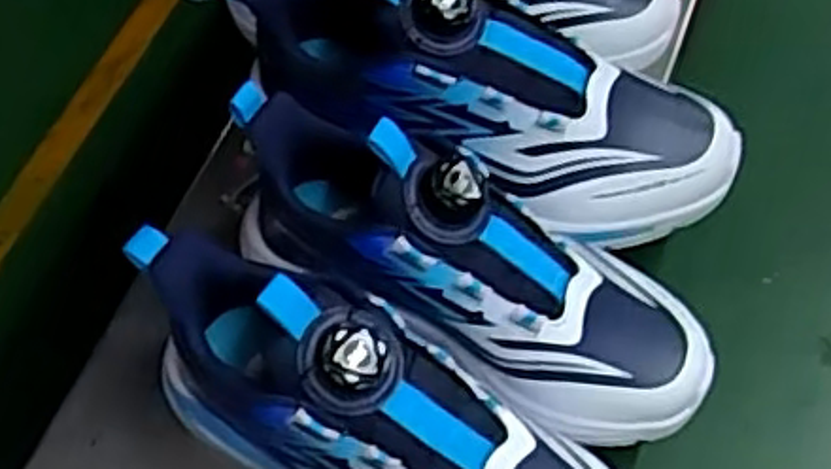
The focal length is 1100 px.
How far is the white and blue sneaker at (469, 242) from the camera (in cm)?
52.7
